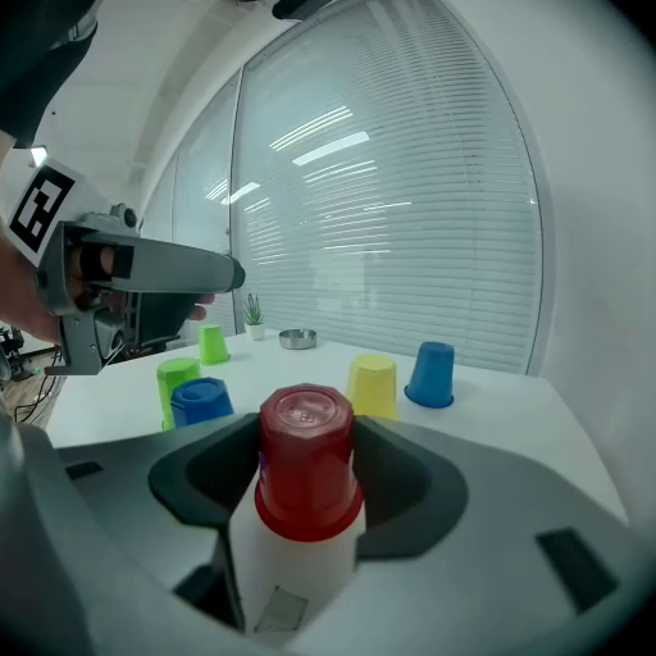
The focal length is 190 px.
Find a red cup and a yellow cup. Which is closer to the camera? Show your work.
Red cup: pixel (306, 460), depth ≈ 7.3 cm
Yellow cup: pixel (373, 386), depth ≈ 17.9 cm
Depths: 7.3 < 17.9
Closer: red cup
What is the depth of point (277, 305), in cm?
71.8
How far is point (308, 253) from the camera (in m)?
0.593
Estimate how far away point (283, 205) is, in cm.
61.6
